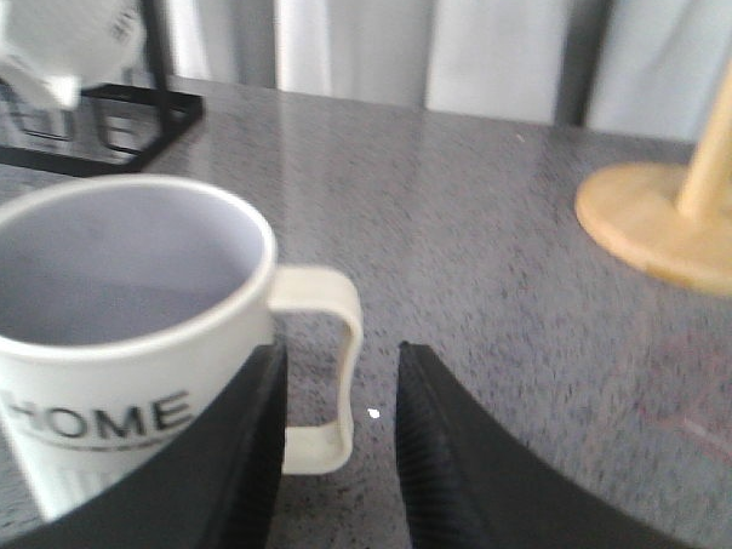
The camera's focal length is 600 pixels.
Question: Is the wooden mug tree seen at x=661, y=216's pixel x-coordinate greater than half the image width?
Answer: yes

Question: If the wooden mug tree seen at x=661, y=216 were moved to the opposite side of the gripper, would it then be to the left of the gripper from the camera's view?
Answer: yes

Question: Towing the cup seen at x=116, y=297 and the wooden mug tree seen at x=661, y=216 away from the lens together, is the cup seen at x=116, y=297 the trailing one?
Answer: yes

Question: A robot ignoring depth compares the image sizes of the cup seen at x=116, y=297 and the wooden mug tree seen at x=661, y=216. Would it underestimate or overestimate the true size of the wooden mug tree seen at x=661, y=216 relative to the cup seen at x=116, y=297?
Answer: underestimate

